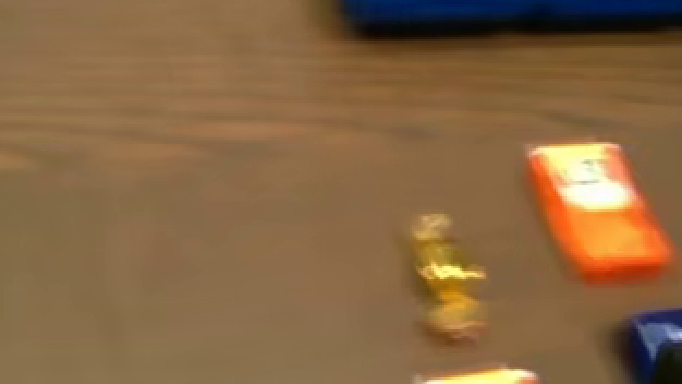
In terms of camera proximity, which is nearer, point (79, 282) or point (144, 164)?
point (79, 282)

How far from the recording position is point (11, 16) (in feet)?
1.179

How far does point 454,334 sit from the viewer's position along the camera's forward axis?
27.7 cm

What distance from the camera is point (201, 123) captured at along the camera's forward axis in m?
0.328

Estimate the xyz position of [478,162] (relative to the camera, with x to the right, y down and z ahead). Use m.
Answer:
(0.063, -0.014, 0.335)

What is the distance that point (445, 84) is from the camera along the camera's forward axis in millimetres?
365

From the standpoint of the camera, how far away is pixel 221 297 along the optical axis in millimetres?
274

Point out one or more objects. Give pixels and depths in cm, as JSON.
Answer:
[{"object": "gold sweet", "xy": [441, 278], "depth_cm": 28.4}]

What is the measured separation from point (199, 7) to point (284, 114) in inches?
3.66

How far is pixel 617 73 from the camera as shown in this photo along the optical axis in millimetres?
388

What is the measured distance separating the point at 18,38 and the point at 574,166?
0.281m

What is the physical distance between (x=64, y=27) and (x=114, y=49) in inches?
1.32

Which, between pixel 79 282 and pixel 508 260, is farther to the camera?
pixel 508 260

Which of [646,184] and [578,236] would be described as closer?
[578,236]

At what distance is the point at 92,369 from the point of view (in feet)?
0.822

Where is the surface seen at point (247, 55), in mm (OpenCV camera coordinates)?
(-49, -71, 361)

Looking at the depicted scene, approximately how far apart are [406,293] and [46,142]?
0.172m

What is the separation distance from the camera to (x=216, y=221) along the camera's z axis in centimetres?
29.6
